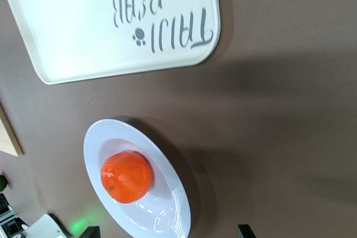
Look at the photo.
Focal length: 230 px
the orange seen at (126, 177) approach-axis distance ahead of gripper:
6 inches
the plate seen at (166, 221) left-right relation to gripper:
left
